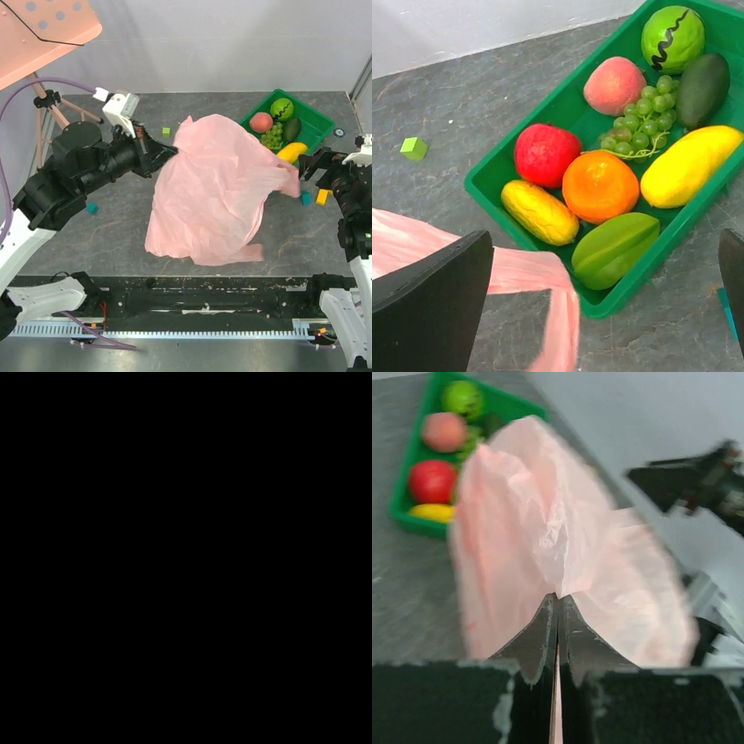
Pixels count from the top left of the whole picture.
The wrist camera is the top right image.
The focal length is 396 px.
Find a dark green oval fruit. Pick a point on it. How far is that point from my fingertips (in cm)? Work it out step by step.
Where the fingertips would meet: at (605, 237), depth ≈ 14.9 cm
Dark green oval fruit: at (702, 88), depth ≈ 43.4 cm
Forward = object depth - fingertip depth = 43.4 - 14.9 = 28.5 cm
Right of the fingertips ≈ 10.4 cm
Down from the fingertips ≈ -13.1 cm
Distance = sqrt(forward^2 + right^2 + down^2) = sqrt(28.5^2 + 10.4^2 + (-13.1)^2) = 33.0 cm
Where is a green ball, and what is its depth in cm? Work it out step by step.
Pixel: (672, 38)
Edges: (646, 61), (698, 14)
Span in the image = sqrt((698 - 646)^2 + (61 - 14)^2) = 70 px
True span ≈ 8.0 cm
Depth = focal length * true span / span in the image = 396 * 8.0 / 70 = 45.3 cm
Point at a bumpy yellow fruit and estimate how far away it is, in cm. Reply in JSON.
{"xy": [539, 211], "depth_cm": 42.3}
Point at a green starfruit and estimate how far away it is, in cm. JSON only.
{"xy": [614, 248], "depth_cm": 37.6}
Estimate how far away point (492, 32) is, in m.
0.656
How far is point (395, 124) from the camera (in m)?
0.662
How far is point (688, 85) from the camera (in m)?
0.440
